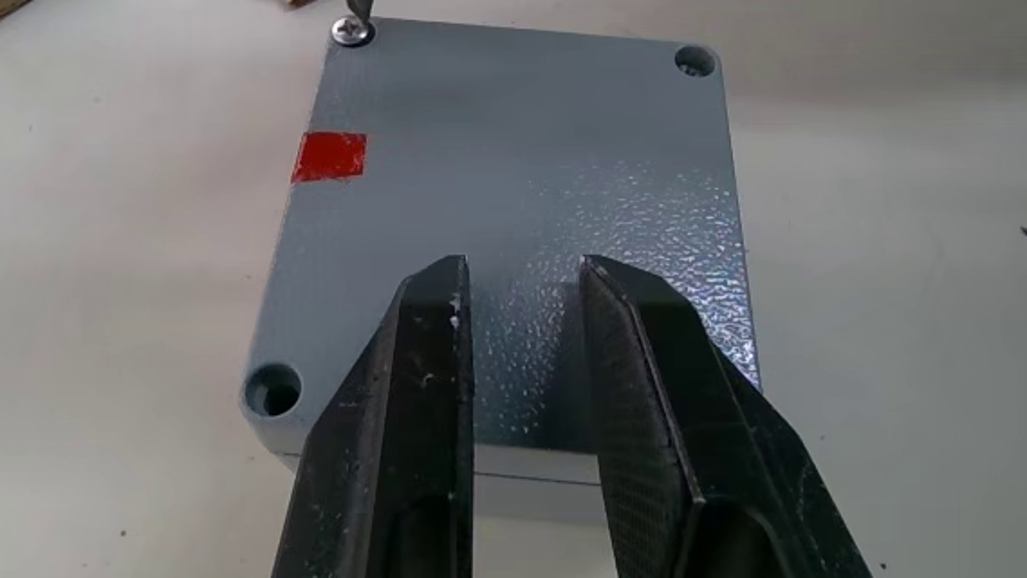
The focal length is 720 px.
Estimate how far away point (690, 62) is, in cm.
13.0
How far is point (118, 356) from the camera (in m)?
0.157
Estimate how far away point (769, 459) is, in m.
0.062
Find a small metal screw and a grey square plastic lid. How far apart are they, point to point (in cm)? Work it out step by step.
Small metal screw: pixel (351, 29), depth ≈ 12.7 cm
Grey square plastic lid: pixel (526, 152), depth ≈ 11.6 cm
Offset across the image ≈ 3.8 cm
Depth offset = 12.7 − 11.6 = 1.1 cm
Distance = √(offset across the image² + depth offset²) = √(3.8² + 1.1²) = 4.0 cm
